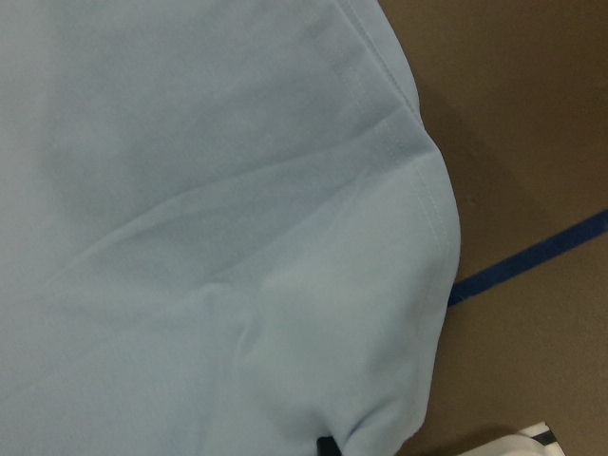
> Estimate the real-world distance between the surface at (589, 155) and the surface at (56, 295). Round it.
30 cm
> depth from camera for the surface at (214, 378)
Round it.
23 cm
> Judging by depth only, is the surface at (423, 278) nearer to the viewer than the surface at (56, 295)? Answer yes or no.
yes
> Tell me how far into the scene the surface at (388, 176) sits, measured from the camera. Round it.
22 cm
